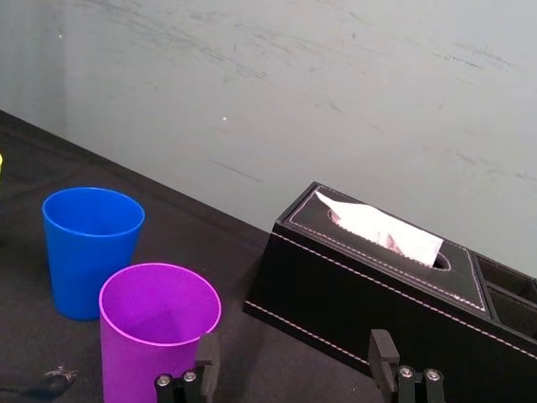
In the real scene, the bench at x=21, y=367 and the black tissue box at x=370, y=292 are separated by 24 cm, point to point.
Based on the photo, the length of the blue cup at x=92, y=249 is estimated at 10 cm.
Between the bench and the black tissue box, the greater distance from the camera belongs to the black tissue box.
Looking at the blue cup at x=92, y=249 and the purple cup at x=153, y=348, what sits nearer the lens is the purple cup.
